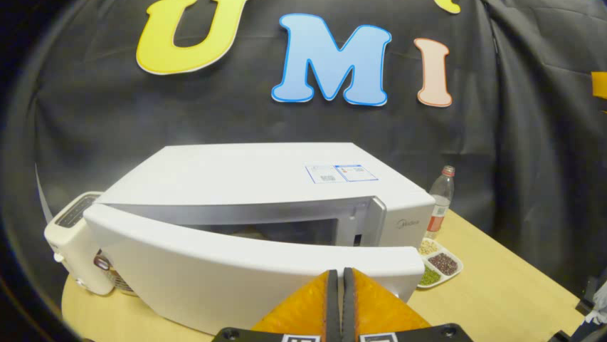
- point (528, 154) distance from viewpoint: 55.0 centimetres.
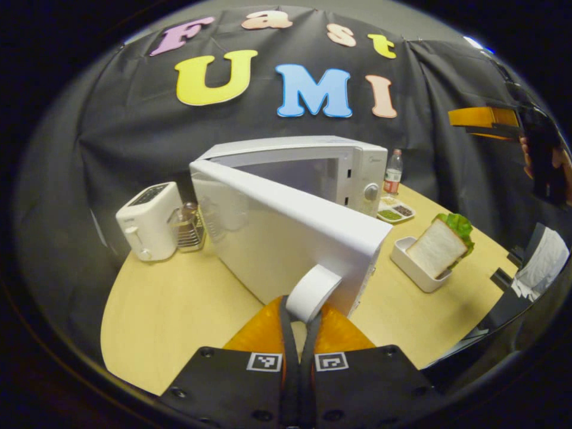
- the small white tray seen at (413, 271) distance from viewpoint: 34.2 centimetres.
